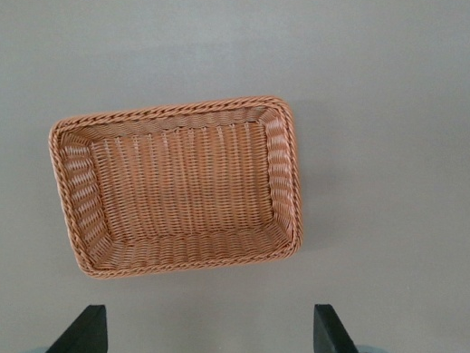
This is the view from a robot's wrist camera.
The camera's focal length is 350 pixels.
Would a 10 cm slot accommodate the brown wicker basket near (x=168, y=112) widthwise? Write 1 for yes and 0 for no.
0
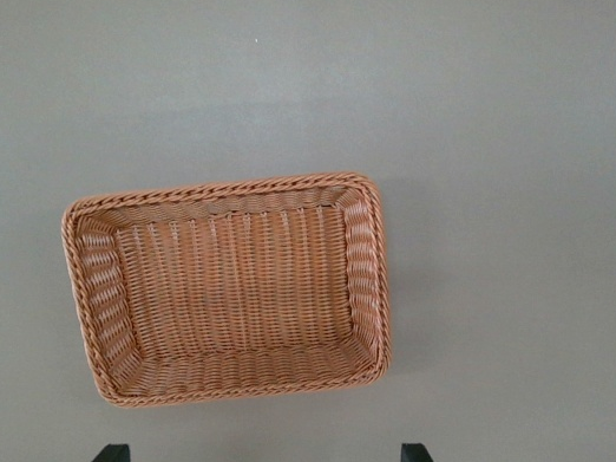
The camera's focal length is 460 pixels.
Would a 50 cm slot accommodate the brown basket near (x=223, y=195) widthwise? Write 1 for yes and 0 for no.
1
